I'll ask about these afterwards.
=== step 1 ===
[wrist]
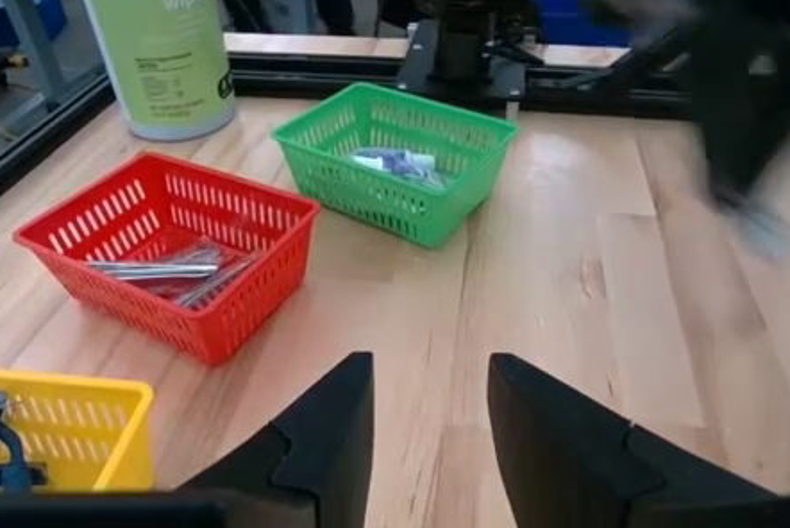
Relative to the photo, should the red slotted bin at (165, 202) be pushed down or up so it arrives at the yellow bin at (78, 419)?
down
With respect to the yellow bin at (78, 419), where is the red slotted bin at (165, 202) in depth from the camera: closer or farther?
farther
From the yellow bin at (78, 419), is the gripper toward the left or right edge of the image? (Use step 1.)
right
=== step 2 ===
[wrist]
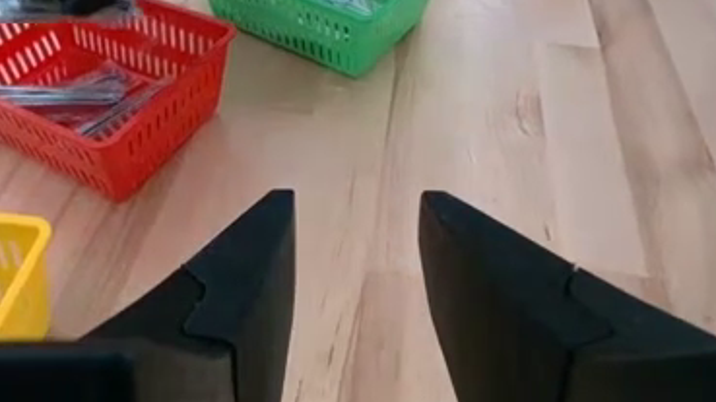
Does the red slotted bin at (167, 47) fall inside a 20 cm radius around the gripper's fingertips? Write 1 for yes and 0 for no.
0
